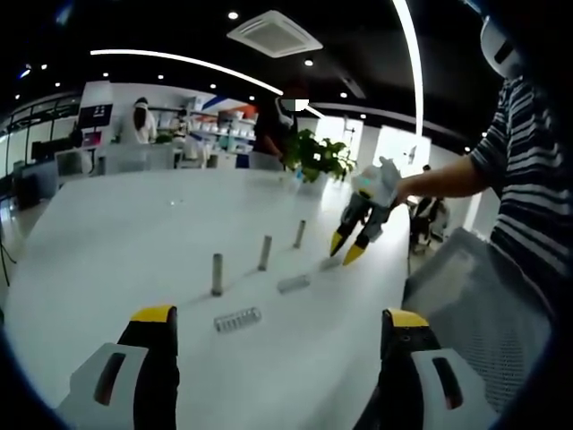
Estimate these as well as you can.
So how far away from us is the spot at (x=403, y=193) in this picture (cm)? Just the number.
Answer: 33
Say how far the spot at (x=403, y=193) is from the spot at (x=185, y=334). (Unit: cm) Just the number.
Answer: 42
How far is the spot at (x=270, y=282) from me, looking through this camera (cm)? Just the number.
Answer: 27
